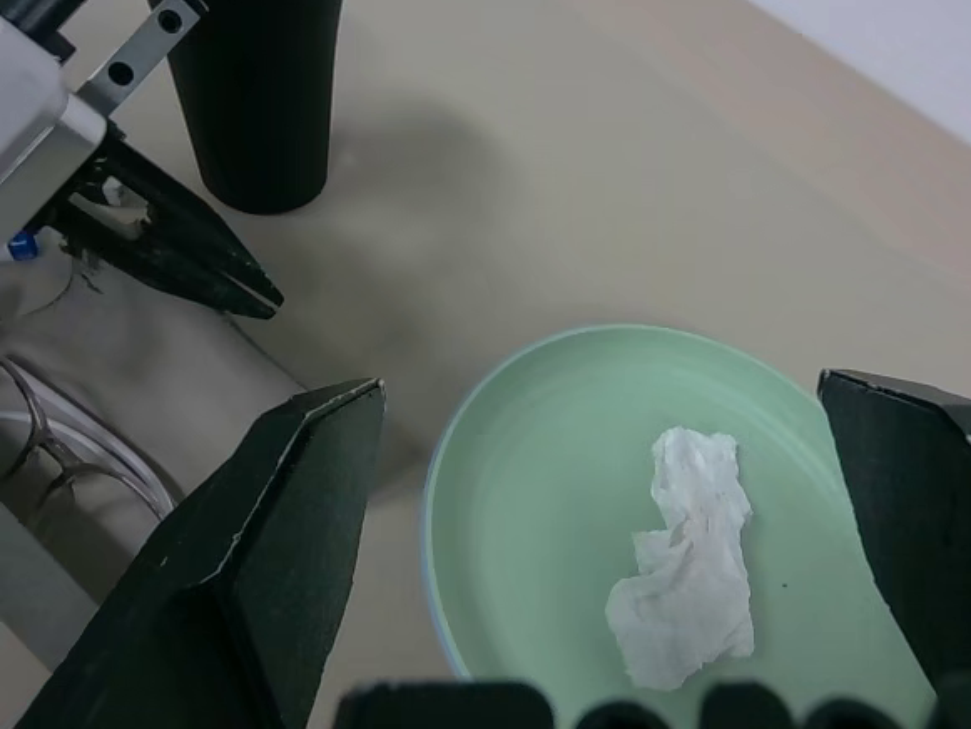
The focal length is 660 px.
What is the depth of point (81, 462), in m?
0.21
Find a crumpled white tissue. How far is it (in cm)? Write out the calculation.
Pixel: (684, 552)
Endpoints: (676, 427), (680, 686)
Apparent size = √((680 - 676)² + (686 - 427)²) = 259 px
True size ≈ 9.6 cm
Depth = focal length · true size / apparent size = 660 · 9.6 / 259 = 24.5 cm
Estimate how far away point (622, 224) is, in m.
0.36
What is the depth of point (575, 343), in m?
0.28
